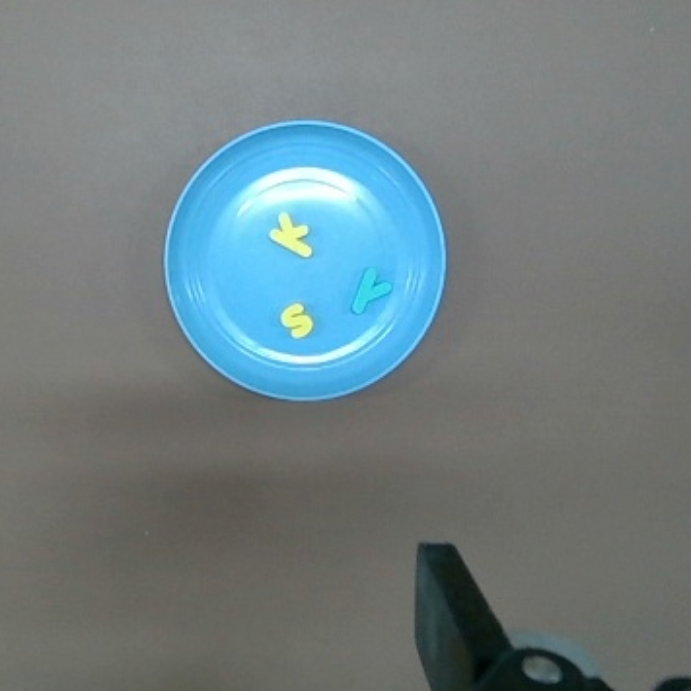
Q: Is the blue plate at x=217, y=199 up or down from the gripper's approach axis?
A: up
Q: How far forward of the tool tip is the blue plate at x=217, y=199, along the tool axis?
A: 15.3 inches
